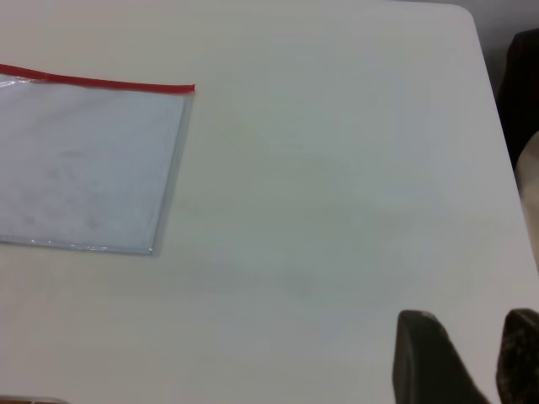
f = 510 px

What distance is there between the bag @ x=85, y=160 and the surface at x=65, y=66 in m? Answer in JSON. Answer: {"estimate_m": 0.146}
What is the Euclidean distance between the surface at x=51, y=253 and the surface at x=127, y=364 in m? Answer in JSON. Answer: {"estimate_m": 0.132}
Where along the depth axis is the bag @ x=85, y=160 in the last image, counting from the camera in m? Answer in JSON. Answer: {"estimate_m": 0.536}
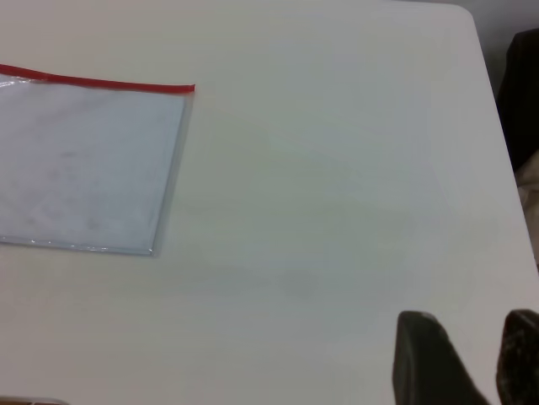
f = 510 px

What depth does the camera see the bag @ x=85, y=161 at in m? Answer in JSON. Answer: {"estimate_m": 0.536}
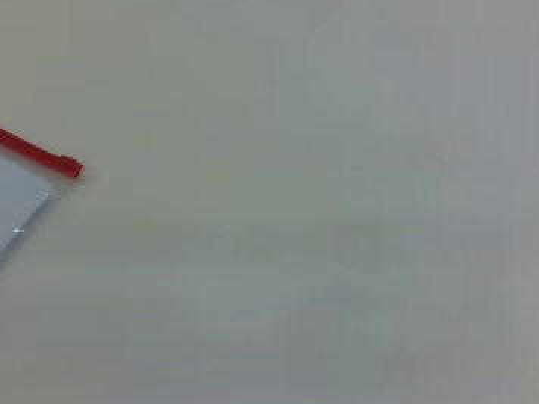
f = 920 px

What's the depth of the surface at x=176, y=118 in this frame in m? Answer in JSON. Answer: {"estimate_m": 0.549}
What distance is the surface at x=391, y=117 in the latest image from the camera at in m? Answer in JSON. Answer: {"estimate_m": 0.552}
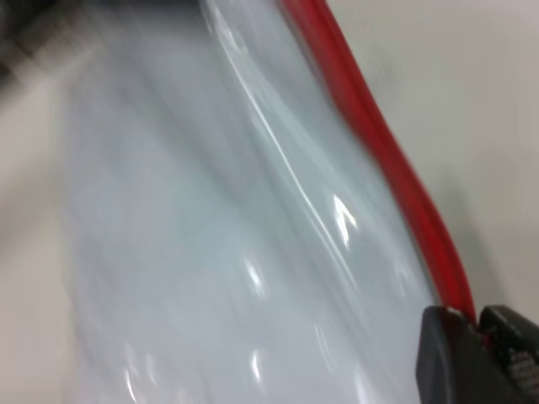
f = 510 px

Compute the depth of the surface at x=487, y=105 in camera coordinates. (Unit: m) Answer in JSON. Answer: {"estimate_m": 0.202}
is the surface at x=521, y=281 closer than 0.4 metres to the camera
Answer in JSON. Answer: {"estimate": true}
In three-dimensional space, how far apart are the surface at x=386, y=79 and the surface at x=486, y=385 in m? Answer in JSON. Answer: {"estimate_m": 0.173}
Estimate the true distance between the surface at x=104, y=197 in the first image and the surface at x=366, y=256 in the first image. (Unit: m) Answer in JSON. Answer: {"estimate_m": 0.264}
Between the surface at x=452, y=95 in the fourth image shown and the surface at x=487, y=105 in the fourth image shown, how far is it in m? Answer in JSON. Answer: {"estimate_m": 0.016}
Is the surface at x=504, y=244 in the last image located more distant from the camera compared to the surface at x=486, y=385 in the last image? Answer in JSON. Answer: {"estimate": true}
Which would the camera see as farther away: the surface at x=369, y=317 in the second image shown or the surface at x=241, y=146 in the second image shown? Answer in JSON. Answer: {"estimate": "surface at x=241, y=146 in the second image shown"}
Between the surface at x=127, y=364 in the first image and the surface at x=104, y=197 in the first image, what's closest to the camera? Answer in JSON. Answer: {"estimate": "surface at x=127, y=364 in the first image"}
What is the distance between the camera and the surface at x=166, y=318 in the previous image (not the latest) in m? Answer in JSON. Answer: {"estimate_m": 0.476}
